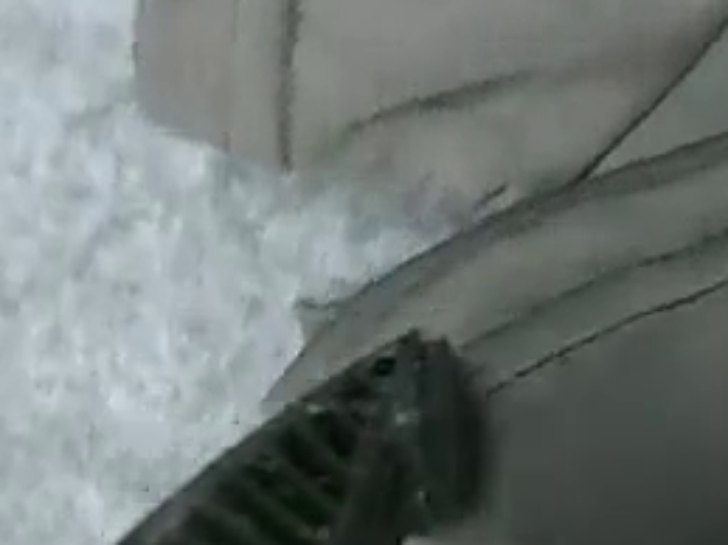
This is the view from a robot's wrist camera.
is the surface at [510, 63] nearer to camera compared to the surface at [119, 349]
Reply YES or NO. YES.
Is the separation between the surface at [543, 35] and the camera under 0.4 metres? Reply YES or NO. YES.
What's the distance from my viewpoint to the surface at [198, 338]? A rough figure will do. 0.18 metres.
